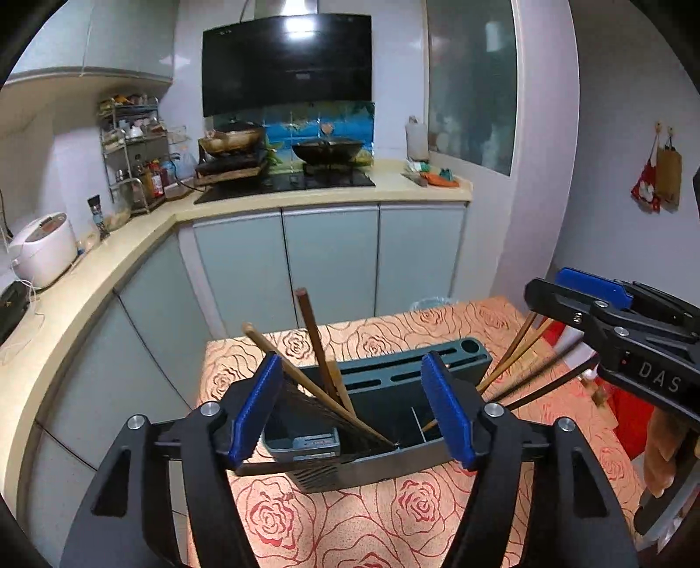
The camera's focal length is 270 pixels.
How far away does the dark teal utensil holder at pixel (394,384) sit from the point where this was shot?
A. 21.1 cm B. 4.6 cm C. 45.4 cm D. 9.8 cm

A

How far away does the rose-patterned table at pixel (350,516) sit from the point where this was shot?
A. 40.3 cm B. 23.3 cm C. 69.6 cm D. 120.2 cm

B

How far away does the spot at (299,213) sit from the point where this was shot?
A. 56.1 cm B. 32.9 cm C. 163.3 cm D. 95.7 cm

D

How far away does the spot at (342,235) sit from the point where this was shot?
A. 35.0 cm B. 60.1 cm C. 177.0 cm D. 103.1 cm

D

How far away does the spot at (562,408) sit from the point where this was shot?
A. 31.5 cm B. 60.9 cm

A

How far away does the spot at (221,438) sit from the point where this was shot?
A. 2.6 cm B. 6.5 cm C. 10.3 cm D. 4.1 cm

B

